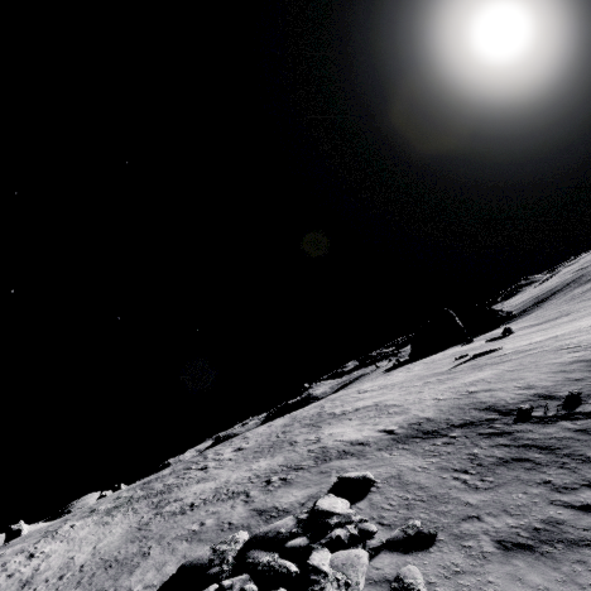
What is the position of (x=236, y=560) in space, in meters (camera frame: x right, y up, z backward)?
(-1.52, -6.73, -10.01)

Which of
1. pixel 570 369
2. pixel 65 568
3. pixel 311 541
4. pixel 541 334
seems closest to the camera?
pixel 311 541

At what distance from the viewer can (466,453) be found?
13451 mm

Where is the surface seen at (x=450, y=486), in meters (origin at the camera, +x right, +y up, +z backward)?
(4.28, -5.41, -11.61)

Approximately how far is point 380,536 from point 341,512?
43.8 inches

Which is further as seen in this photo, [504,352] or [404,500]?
[504,352]

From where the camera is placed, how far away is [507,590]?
24.5 ft

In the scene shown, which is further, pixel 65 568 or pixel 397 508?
pixel 65 568

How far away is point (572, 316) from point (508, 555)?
56643 millimetres

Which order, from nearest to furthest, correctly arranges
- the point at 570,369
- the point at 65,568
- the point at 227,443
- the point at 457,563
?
the point at 457,563 < the point at 65,568 < the point at 570,369 < the point at 227,443

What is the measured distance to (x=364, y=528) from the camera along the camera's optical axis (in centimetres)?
1028

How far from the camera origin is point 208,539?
1249 cm

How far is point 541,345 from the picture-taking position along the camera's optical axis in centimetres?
2783

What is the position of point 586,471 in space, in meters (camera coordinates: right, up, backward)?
(7.17, -4.42, -10.57)

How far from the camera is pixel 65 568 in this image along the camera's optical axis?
1458 centimetres

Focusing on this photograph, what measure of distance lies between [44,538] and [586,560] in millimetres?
23556

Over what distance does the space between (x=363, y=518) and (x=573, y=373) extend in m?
12.5

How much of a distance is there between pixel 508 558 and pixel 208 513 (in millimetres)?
10618

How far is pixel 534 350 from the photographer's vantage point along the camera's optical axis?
25872mm

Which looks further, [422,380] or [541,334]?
[541,334]

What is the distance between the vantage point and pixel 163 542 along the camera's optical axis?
13.3m

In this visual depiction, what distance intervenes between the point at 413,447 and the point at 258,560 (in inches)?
312

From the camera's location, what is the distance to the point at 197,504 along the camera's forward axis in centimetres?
1710
